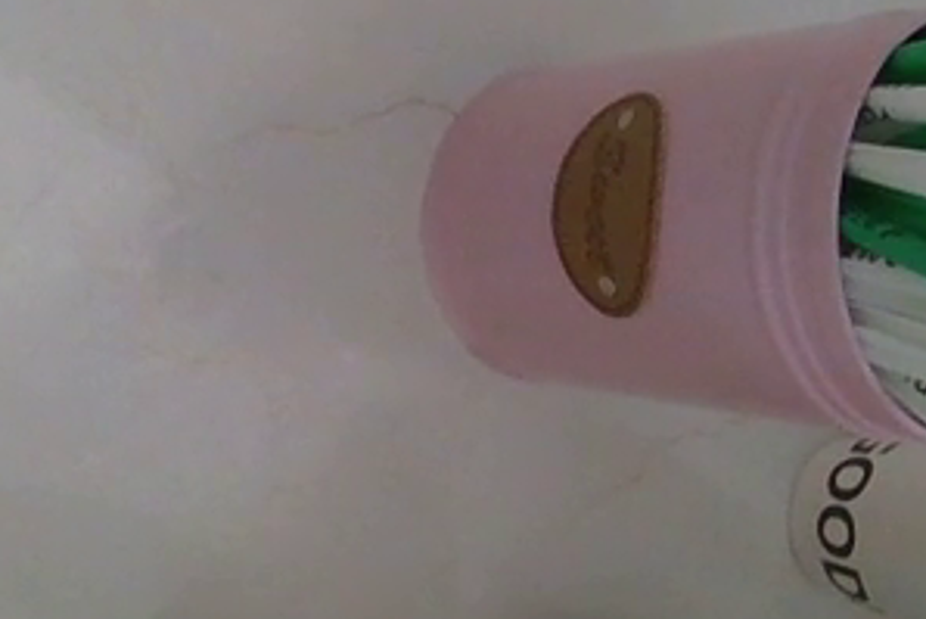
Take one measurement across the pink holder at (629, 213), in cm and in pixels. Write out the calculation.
Physical size ~ 9.3 cm
Opposite edges: (672, 398), (693, 47)
Size in the image = sqrt((693 - 672)**2 + (398 - 47)**2) = 352 px
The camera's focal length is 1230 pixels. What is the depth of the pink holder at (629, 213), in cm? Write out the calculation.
Depth = focal length * physical size / size in the image = 1230 * 9.3 / 352 = 32.5 cm
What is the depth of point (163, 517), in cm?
35.0
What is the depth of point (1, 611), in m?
0.33
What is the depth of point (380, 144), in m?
0.38
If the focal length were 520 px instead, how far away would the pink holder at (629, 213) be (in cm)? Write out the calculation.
Depth = focal length * physical size / size in the image = 520 * 9.3 / 352 = 13.7 cm
